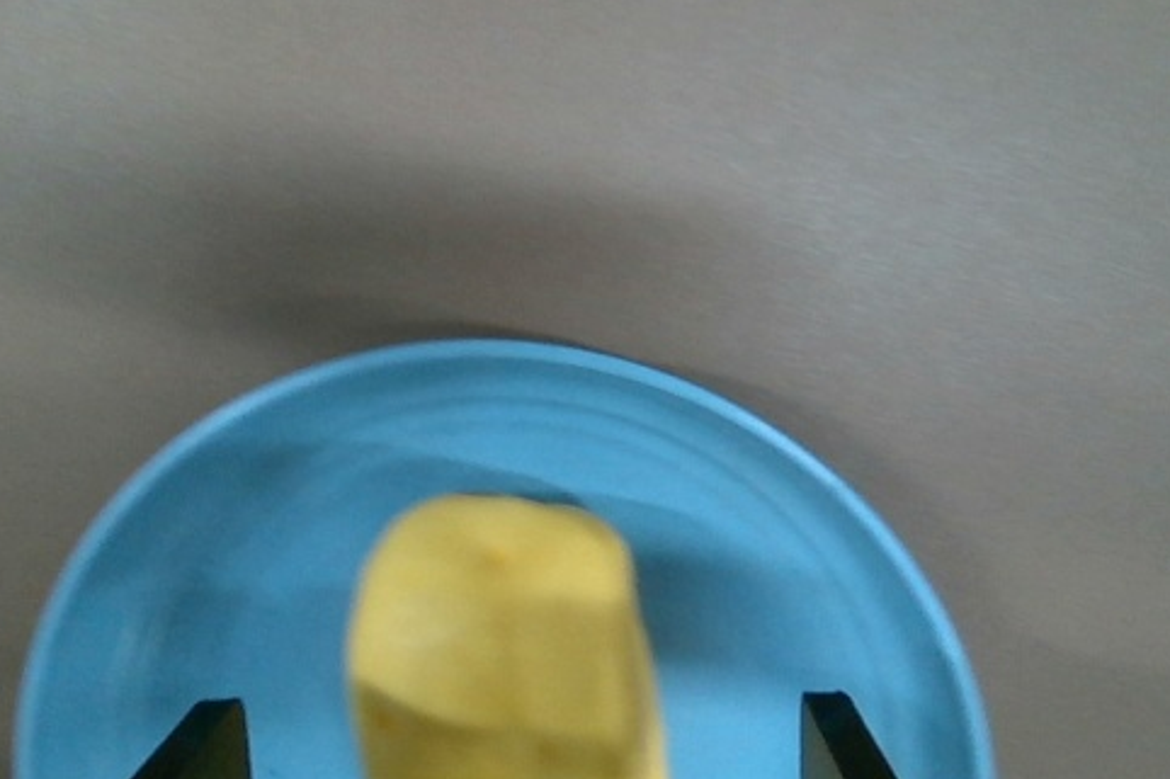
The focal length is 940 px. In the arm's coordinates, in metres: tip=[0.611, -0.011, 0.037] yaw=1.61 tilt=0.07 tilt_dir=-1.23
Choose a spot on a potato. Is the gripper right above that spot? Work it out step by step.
Potato: at (513, 726)
Going straight down, the gripper lands at: (526, 721)
Offset right in the picture ~ -0.002 m
Offset up in the picture ~ 0.003 m
Picture right, in the arm's axes = (cos(yaw), sin(yaw)) = (cos(1.61), sin(1.61)) = (-0.039, 0.999)
Picture up, in the arm's axes = (-sin(yaw), cos(yaw)) = (-0.999, -0.039)
Move = offset right * picture right + offset up * picture up = -0.002 * (-0.039, 0.999) + 0.003 * (-0.999, -0.039) = (-0.003, -0.002) m
Target = tip + move = (0.611, -0.011) + (-0.003, -0.002) = (0.608, -0.013) m
Distance to move = sqrt((-0.003)**2 + (-0.002)**2) = 0.004 m
Lined up (within 0.02 m)? 0.004 < 0.02, so yes
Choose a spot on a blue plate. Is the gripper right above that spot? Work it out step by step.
Blue plate: at (777, 525)
Going straight down, the gripper lands at: (526, 721)
Offset right in the picture ~ 0.047 m
Offset up in the picture ~ 0.027 m
Picture right, in the arm's axes = (cos(yaw), sin(yaw)) = (cos(1.61), sin(1.61)) = (-0.039, 0.999)
Picture up, in the arm's axes = (-sin(yaw), cos(yaw)) = (-0.999, -0.039)
Move = offset right * picture right + offset up * picture up = 0.047 * (-0.039, 0.999) + 0.027 * (-0.999, -0.039) = (-0.029, 0.046) m
Target = tip + move = (0.611, -0.011) + (-0.029, 0.046) = (0.582, 0.035) m
Distance to move = sqrt((-0.029)**2 + 0.046**2) = 0.054 m
Lined up (within 0.02 m)? 0.054 >= 0.02, so no
